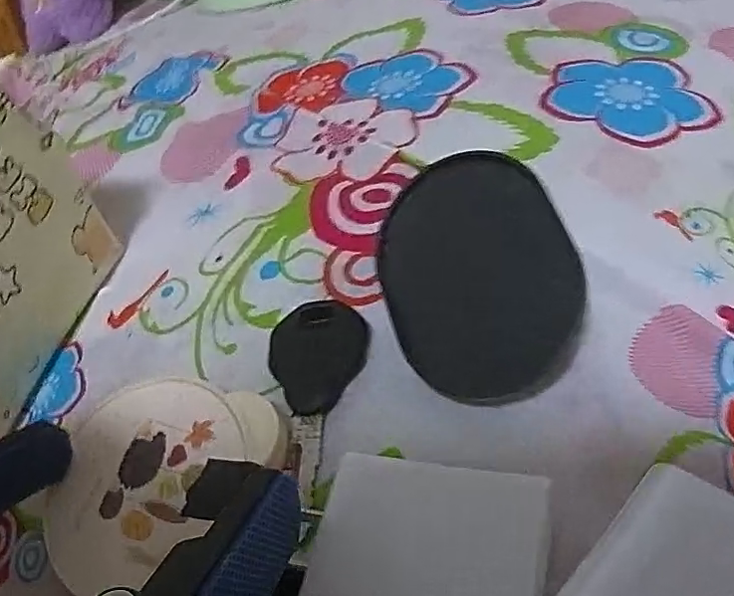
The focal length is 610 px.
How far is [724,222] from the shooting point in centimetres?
18.1

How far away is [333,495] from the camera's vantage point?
0.406ft

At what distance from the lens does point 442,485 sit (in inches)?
4.70

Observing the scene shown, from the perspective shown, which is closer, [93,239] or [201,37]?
[93,239]

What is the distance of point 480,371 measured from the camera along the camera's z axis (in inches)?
5.94

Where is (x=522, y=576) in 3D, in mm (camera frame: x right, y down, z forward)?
(26, 51, 102)

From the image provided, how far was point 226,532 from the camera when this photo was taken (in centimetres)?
9.6

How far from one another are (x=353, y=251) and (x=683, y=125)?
146mm

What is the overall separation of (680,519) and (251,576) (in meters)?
0.07

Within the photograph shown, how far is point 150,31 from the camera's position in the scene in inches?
19.41

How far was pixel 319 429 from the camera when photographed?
0.542 ft

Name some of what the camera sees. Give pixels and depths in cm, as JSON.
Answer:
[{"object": "black oval tray", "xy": [479, 275], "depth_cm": 15.9}, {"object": "white block", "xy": [426, 560], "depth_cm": 10.9}]

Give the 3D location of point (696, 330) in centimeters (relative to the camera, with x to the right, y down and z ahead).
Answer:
(9.2, 0.9, 15.5)

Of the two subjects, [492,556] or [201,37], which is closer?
[492,556]

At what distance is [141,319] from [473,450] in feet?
0.43

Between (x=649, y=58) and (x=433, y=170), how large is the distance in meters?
0.17

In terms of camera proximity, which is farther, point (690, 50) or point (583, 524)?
point (690, 50)

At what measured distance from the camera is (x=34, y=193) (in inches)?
7.84
